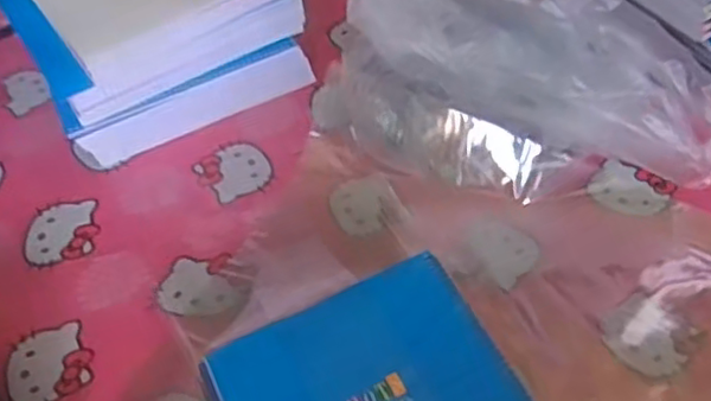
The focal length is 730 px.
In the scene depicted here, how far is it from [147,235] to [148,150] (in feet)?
0.402

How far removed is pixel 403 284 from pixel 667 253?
0.832 feet

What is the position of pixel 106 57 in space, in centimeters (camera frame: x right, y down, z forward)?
(-23.3, -13.3, 76.5)

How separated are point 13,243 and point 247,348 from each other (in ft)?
1.102

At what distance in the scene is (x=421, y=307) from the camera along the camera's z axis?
575mm

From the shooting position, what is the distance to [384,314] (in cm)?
57.9

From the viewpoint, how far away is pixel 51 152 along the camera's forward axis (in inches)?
34.44

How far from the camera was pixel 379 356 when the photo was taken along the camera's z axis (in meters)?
0.555

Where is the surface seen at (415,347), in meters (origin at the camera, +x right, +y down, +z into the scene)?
(0.048, 0.113, 0.553)

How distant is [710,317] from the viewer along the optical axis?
1.928 feet

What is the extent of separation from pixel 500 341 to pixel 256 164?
0.336 m

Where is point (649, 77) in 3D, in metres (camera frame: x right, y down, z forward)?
(0.281, -0.115, 0.675)

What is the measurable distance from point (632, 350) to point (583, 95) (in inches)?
8.75

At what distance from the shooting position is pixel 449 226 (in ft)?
2.313

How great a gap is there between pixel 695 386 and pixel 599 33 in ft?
1.058

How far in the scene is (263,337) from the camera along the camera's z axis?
58.9 centimetres

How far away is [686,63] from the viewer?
2.163 ft

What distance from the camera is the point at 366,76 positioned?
0.750 m
